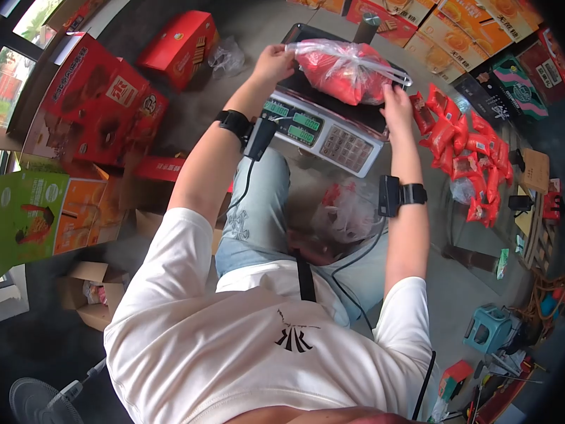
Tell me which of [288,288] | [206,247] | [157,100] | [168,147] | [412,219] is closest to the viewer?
[206,247]

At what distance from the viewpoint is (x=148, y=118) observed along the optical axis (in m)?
0.84

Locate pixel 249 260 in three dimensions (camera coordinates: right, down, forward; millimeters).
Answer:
(-80, 119, 518)

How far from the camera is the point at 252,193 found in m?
0.53

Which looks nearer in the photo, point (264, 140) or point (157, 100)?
point (264, 140)

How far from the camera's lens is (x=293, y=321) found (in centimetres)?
31.5

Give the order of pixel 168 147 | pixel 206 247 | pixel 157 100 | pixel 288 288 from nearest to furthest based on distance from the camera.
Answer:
pixel 206 247, pixel 288 288, pixel 157 100, pixel 168 147

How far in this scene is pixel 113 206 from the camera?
84.4 cm

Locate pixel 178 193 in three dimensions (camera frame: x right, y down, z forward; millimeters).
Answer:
(-155, -27, 297)

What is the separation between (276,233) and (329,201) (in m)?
0.45

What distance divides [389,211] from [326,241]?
65.3 cm

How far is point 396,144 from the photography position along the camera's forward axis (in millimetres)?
352

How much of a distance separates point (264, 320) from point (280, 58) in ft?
1.41

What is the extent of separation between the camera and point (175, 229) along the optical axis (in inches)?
10.11

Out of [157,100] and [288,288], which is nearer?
[288,288]

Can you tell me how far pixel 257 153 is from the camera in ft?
1.09

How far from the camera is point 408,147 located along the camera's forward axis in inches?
12.99

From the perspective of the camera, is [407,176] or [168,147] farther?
[168,147]

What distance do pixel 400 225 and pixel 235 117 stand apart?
12.98 inches

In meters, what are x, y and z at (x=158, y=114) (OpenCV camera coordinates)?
(-0.643, -0.511, 0.914)

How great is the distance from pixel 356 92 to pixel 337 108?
0.08 meters

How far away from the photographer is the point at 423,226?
0.32 meters

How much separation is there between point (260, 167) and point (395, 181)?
32.2 cm
